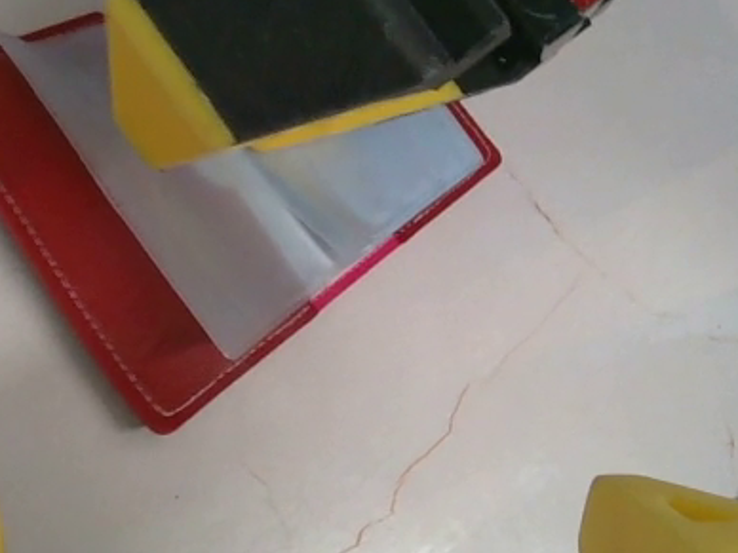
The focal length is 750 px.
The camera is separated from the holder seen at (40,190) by 175 millimeters.
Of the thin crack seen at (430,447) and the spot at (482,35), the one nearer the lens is the spot at (482,35).
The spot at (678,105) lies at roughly 349 millimeters from the camera.
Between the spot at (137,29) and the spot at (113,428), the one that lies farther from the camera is the spot at (113,428).
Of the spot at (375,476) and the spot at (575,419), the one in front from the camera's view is the spot at (375,476).
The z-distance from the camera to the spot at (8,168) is 172 millimeters.
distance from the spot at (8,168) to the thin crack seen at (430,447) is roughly 137 millimeters
